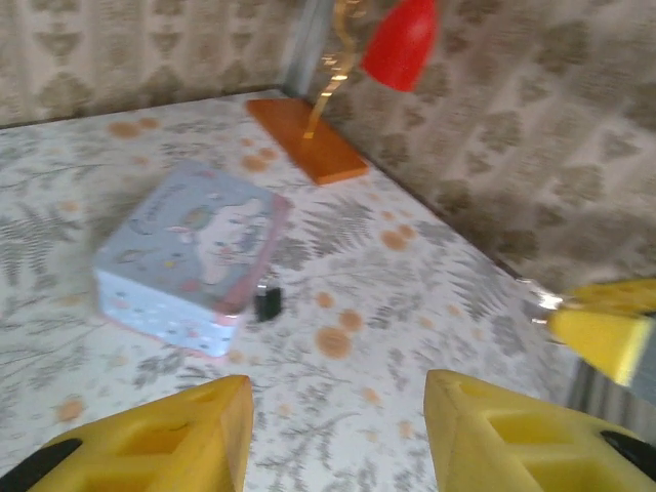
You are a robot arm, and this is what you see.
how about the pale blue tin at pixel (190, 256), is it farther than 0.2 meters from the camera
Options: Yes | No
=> Yes
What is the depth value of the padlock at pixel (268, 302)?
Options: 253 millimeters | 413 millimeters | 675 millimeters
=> 413 millimeters
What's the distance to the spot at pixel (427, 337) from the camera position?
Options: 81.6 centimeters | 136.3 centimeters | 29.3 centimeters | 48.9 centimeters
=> 48.9 centimeters
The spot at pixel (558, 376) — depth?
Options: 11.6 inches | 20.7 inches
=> 20.7 inches
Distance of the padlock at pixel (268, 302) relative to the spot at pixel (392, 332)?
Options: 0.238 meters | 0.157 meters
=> 0.157 meters
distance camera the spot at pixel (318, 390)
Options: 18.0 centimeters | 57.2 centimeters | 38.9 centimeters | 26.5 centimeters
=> 38.9 centimeters
